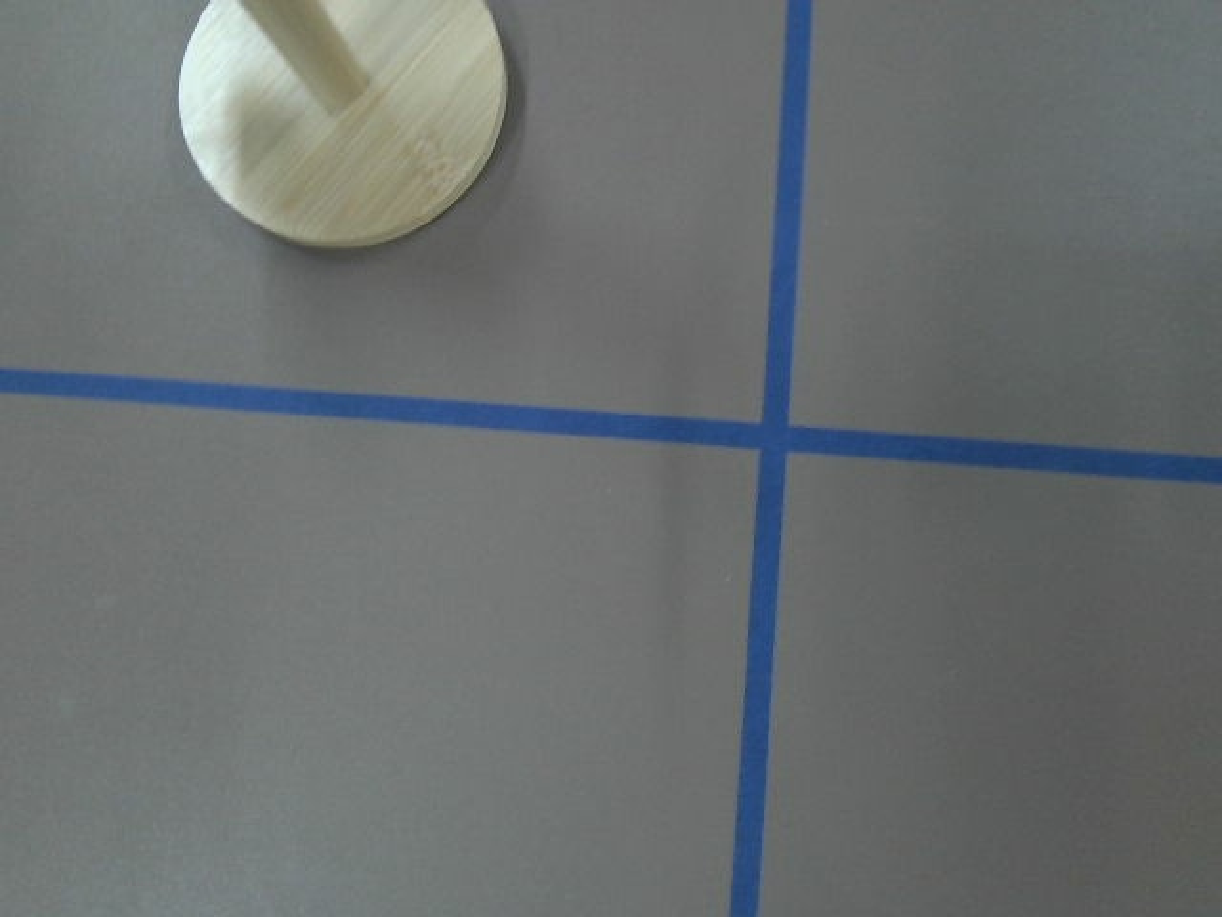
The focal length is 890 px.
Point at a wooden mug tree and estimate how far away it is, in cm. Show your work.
Pixel: (340, 119)
Opposite edges: (182, 124), (501, 124)
Span in the image = 501 - 182 = 319 px
Actual span: about 12.8 cm
Distance from the camera = focal length * actual span / span in the image = 890 * 12.8 / 319 = 35.7 cm
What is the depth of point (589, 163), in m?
0.35
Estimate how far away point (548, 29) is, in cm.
35.5
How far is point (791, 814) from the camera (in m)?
0.33
